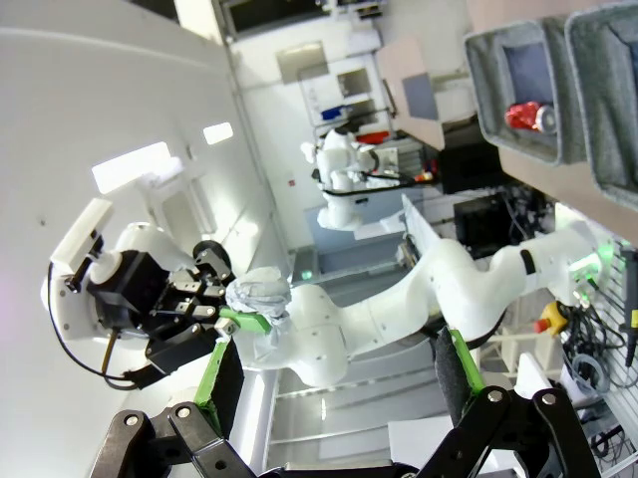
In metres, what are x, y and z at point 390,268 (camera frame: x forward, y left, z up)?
(5.406, -1.073, -0.316)

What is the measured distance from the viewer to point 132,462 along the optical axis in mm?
84

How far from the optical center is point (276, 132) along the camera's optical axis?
5474 millimetres

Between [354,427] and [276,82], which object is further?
[276,82]

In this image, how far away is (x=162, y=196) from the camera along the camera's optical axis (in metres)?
2.639

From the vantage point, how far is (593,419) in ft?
2.201

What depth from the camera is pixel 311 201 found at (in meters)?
5.798

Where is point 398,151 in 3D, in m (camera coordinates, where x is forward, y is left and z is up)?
(2.104, -0.476, 0.572)

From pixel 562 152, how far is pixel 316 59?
5418mm

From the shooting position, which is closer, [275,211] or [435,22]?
[435,22]

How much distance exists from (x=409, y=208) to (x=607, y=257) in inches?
81.48

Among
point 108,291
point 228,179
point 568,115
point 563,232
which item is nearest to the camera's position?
point 108,291

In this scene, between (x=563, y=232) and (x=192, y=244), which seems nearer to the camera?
(x=563, y=232)

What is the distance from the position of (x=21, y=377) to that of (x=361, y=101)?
5383 mm

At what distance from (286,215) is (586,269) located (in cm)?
535.5

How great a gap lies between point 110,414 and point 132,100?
226.5 cm

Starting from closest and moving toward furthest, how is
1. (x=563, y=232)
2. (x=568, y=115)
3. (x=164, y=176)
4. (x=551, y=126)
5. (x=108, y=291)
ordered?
(x=108, y=291), (x=568, y=115), (x=551, y=126), (x=563, y=232), (x=164, y=176)

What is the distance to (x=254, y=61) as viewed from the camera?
5109mm

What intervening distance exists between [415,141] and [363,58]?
12.013 feet

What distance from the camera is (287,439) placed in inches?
120.78

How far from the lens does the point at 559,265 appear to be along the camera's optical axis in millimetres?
668

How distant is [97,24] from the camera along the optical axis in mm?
2006

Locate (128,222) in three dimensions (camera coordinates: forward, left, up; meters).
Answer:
(2.133, 1.229, 0.160)
